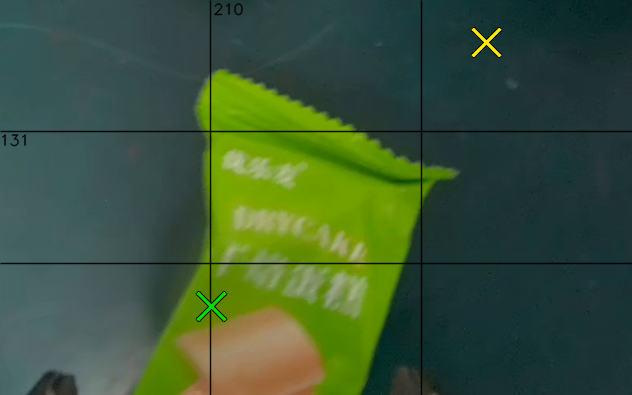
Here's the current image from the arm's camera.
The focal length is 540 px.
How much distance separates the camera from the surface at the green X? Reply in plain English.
The depth is 10.7 centimeters.

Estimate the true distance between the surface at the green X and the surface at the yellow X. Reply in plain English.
Around 8.3 centimeters.

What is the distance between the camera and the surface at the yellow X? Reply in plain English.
About 13.0 centimeters.

